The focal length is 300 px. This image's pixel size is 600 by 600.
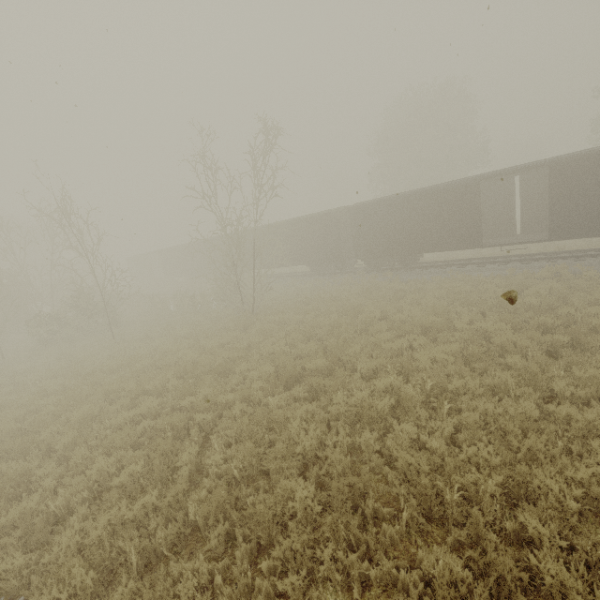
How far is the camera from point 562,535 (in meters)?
3.57

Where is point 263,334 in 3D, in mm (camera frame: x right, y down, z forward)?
(-1550, 1469, 12883)

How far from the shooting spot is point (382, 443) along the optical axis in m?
5.85

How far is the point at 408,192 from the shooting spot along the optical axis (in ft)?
60.3

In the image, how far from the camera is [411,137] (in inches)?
1342

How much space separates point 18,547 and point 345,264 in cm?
2100

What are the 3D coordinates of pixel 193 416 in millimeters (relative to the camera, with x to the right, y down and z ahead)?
(-2704, 2967, 7625)

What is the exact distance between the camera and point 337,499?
4.73 m

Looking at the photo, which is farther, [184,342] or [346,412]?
[184,342]

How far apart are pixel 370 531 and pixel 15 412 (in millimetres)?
10302

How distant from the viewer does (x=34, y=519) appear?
18.0ft

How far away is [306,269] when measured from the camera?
3278 cm

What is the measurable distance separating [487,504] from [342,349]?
6036mm

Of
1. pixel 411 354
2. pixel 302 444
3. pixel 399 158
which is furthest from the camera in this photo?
pixel 399 158

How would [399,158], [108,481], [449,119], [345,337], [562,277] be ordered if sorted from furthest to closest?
[449,119] → [399,158] → [562,277] → [345,337] → [108,481]

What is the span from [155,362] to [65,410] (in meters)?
3.22

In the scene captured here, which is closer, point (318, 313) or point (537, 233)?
point (318, 313)

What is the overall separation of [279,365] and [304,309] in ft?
21.5

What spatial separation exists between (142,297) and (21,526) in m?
25.9

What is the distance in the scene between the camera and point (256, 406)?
784 cm

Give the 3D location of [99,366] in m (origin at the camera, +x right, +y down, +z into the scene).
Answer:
(-9.04, 2.98, 13.55)

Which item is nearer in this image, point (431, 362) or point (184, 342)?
point (431, 362)

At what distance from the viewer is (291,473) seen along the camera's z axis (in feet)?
18.2
